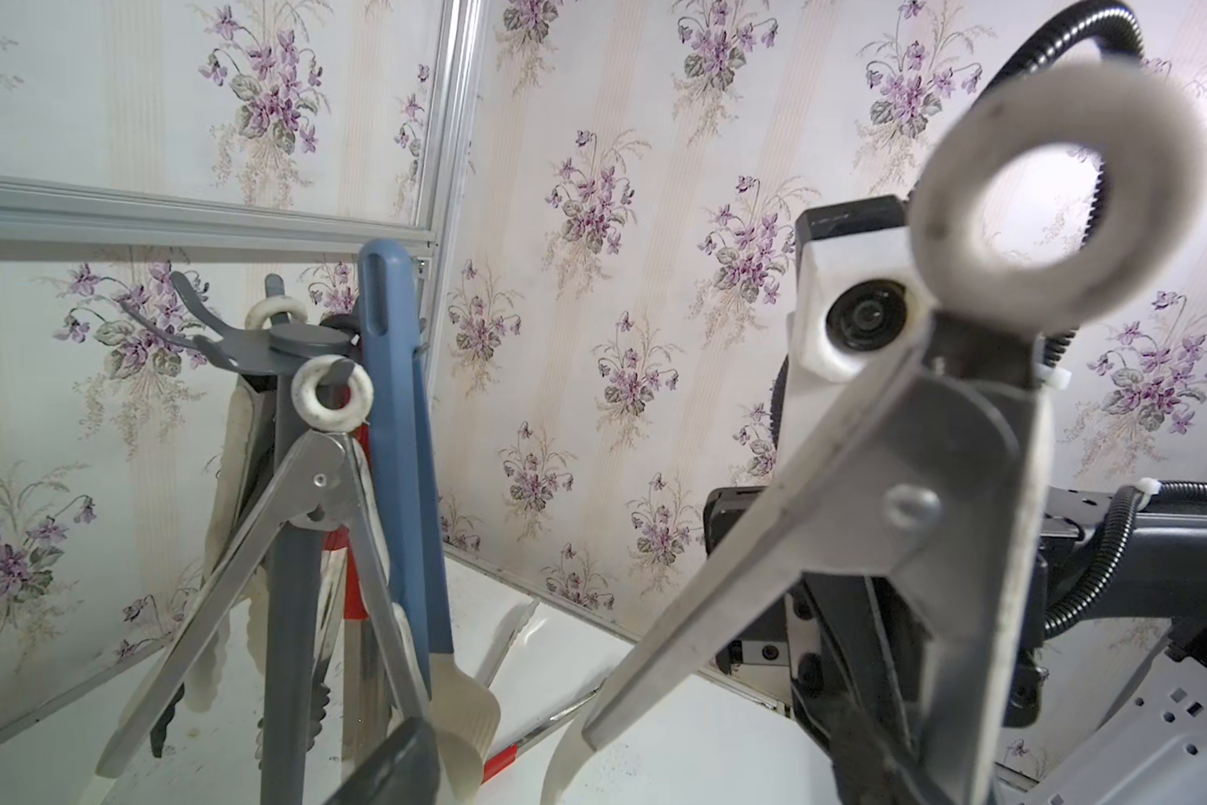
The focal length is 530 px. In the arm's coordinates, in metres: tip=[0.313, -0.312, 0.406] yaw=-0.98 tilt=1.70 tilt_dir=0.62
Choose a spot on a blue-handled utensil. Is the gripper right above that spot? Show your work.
Blue-handled utensil: pixel (394, 430)
Spot straight below the gripper: below the picture
Gap right in the picture ≈ -0.091 m
Gap up in the picture ≈ 0.112 m
Picture right, in the arm's axes = (cos(yaw), sin(yaw)) = (cos(-0.98), sin(-0.98)) = (0.557, -0.830)
Picture up, in the arm's axes = (-sin(yaw), cos(yaw)) = (0.830, 0.557)
Move = gap right * picture right + gap up * picture up = -0.091 * (0.557, -0.830) + 0.112 * (0.830, 0.557) = (0.042, 0.138) m
New position = tip + move = (0.313, -0.312) + (0.042, 0.138) = (0.355, -0.174) m
Length of the move = sqrt(0.042^2 + 0.138^2) = 0.144 m
Lined up (within 0.02 m)? 0.144 >= 0.02, so no
